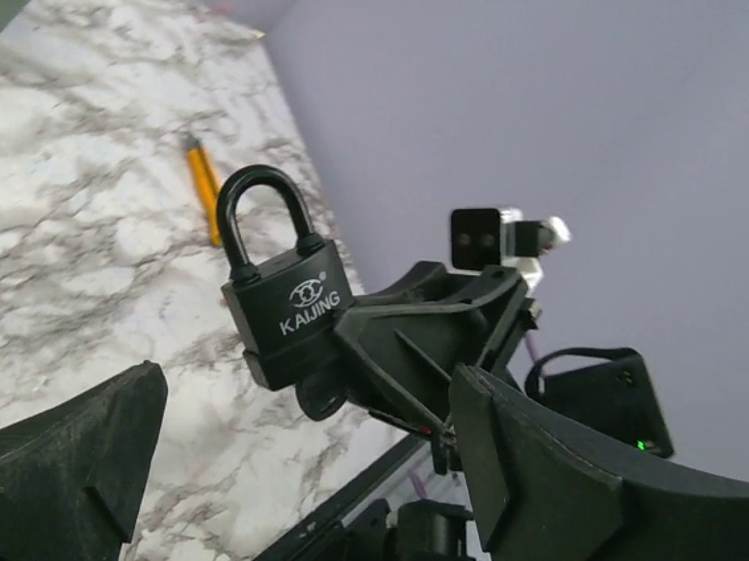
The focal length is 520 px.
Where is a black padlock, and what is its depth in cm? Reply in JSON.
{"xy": [286, 299], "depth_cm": 21.1}
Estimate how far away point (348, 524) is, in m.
0.602
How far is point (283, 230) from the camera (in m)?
0.725
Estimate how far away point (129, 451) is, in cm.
12.3
